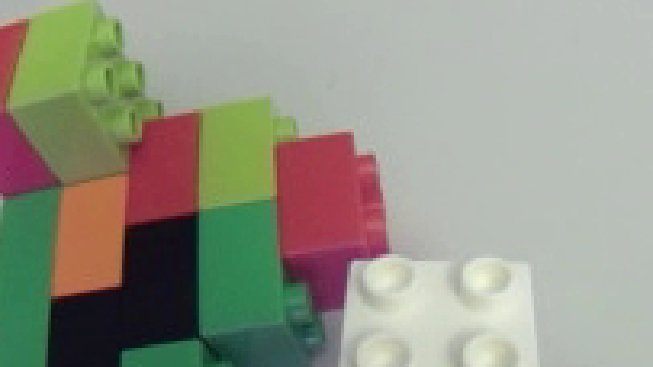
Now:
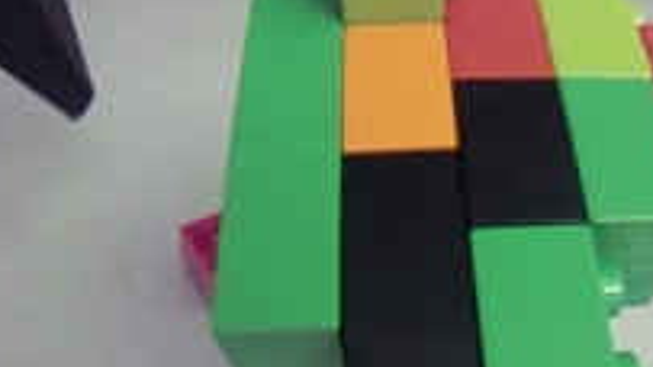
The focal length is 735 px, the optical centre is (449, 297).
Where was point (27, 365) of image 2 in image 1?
out of view
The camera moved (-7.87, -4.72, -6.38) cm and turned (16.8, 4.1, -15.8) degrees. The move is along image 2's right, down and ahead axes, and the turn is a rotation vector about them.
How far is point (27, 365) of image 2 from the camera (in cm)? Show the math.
In image 1: out of view, so can't triangulate
Depth by eye ≈ 24.9 cm
